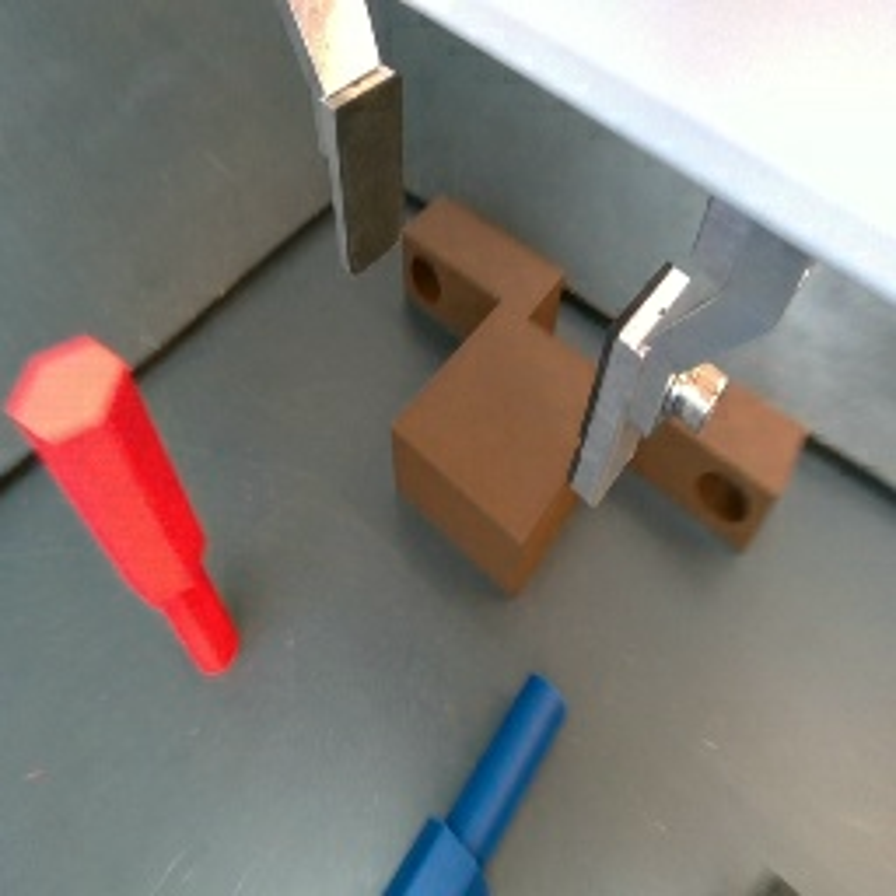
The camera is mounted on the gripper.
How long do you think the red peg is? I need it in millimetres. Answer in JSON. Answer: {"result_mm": 92}
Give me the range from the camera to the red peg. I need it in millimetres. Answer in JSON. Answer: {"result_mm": 114}
